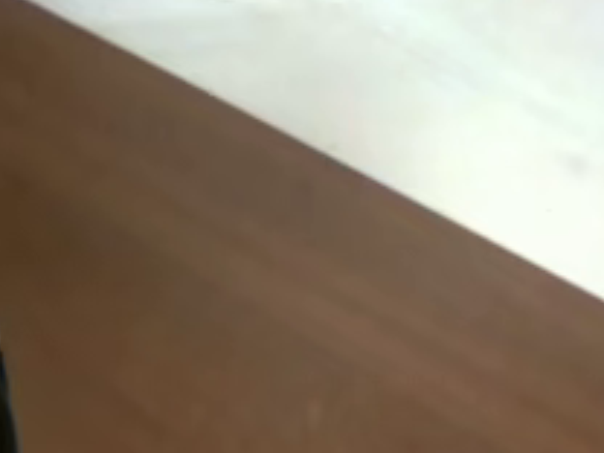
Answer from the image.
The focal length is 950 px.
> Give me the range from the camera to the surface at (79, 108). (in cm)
74.0 cm
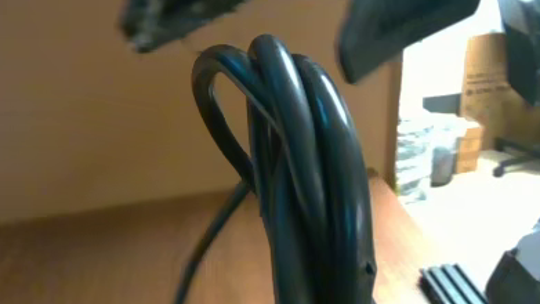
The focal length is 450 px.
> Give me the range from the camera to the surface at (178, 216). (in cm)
84.0 cm
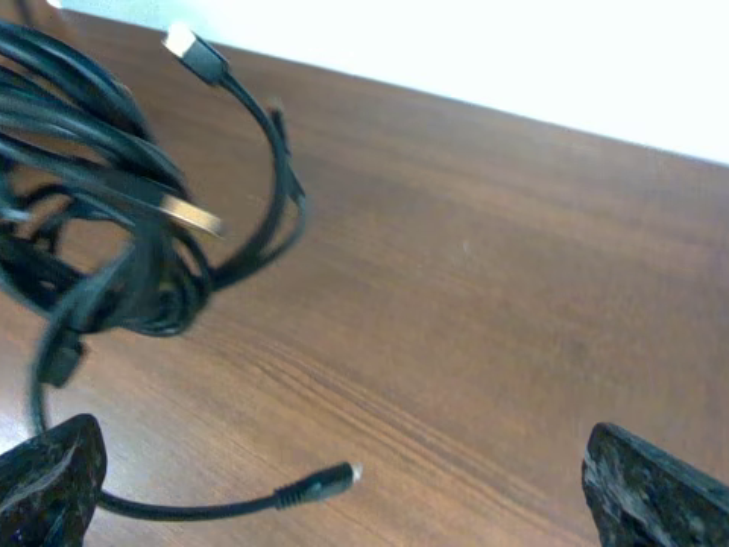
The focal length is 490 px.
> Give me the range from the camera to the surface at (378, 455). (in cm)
45.6 cm
